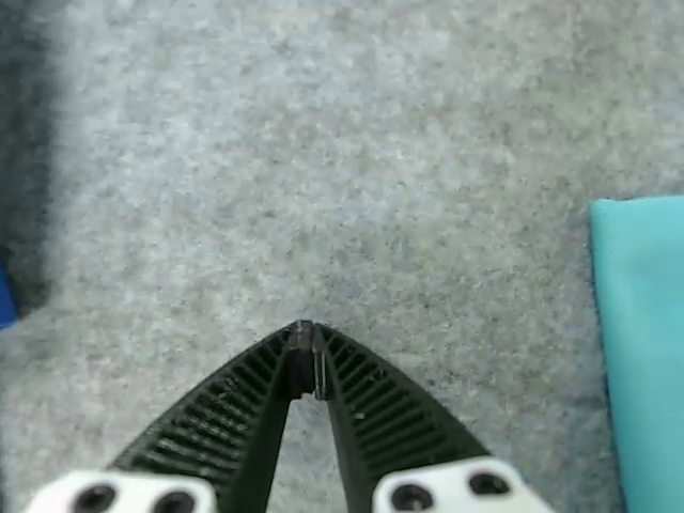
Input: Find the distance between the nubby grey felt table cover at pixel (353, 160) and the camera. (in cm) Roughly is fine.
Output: 13 centimetres
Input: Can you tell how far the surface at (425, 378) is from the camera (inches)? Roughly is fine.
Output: 5 inches
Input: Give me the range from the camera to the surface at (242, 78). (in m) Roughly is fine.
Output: 0.13 metres
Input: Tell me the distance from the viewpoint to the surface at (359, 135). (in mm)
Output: 127 millimetres
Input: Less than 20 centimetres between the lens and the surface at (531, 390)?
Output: Yes
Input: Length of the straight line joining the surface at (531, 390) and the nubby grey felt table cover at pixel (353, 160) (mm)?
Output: 77 millimetres
